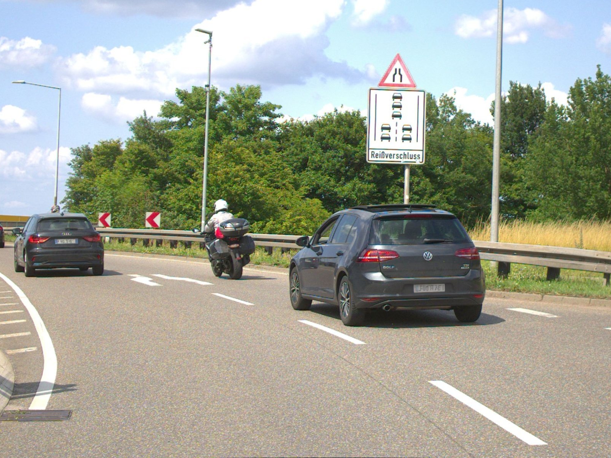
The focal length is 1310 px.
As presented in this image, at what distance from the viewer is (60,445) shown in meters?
8.27

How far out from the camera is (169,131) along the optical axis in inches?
2808

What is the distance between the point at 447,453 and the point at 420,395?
8.22 ft

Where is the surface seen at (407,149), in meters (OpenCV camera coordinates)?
(2.20, -1.70, 28.12)

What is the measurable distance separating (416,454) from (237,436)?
4.22 feet

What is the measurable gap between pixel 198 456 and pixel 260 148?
2394 inches

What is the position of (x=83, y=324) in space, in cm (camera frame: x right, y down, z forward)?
(-285, 123, 1689)

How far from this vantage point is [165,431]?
8948 mm

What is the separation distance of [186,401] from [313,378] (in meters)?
1.66

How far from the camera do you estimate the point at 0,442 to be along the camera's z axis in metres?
8.40

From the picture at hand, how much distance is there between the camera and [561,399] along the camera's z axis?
10476 mm

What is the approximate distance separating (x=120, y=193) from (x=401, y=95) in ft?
109

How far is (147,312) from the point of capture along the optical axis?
1865 cm

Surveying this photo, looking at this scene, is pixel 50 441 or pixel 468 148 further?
pixel 468 148

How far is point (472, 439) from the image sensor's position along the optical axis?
8.58 m

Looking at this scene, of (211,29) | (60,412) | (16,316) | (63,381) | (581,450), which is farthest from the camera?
(211,29)

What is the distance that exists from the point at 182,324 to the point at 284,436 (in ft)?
26.6

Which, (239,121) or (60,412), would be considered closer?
(60,412)

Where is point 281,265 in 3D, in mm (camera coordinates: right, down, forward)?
(-574, 882, 31657)

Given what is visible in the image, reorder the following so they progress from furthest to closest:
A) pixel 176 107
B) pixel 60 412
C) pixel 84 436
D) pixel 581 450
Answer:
pixel 176 107, pixel 60 412, pixel 84 436, pixel 581 450

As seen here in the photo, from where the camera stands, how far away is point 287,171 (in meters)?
68.9

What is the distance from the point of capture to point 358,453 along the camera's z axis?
8093mm

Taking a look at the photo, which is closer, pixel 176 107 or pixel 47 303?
pixel 47 303
